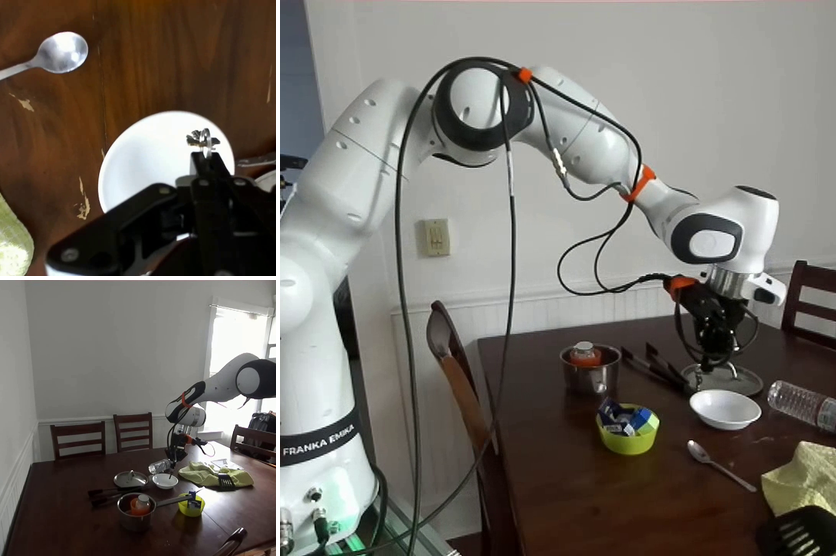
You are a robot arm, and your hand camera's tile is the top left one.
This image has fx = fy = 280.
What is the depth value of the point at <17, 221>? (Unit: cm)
approximately 28 cm
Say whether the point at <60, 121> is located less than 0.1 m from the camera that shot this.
no
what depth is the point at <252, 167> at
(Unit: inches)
approximately 13 in
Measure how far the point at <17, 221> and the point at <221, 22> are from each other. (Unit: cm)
approximately 27 cm
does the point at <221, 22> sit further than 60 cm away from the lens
no
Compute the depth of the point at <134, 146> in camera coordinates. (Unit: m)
approximately 0.26 m
